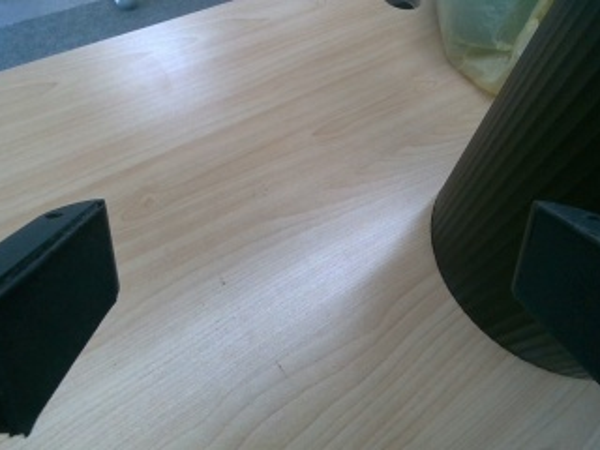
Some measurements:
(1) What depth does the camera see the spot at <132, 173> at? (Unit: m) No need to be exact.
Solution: About 0.33m from the camera.
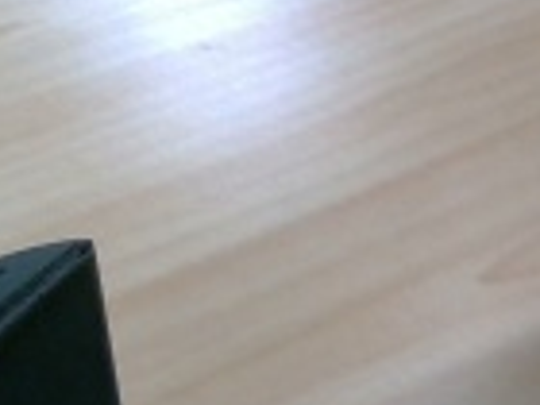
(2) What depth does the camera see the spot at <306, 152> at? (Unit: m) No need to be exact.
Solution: About 0.28m from the camera.
